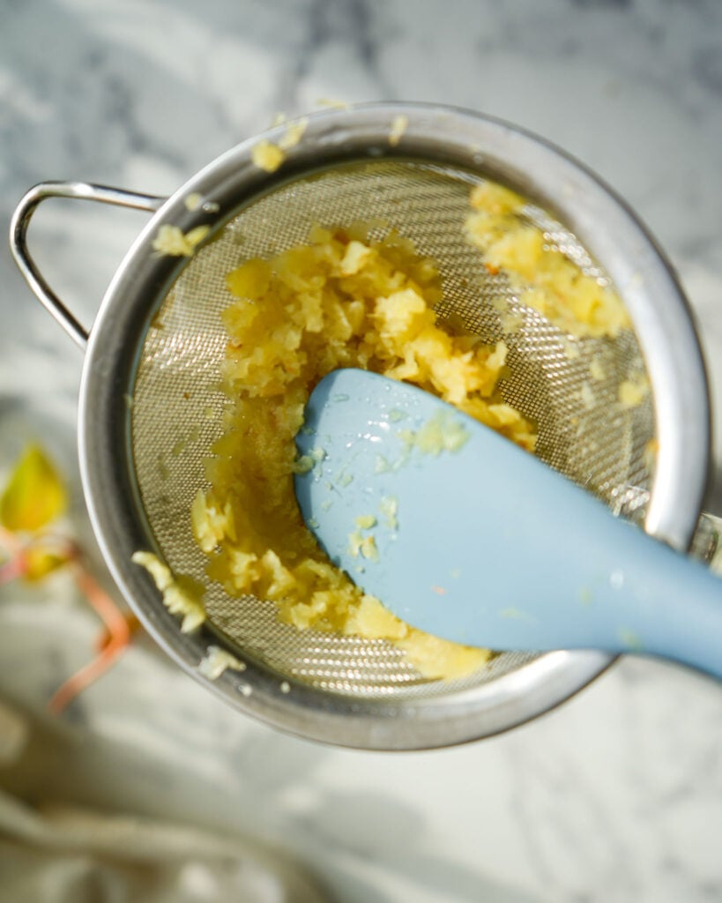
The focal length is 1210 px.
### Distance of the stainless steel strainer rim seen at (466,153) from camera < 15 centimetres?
No.

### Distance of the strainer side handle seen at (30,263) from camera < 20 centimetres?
No.

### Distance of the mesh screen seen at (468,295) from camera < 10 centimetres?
No.

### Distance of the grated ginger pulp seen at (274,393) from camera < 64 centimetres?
Yes.

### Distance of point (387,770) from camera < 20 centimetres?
No.

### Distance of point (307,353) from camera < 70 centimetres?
Yes.

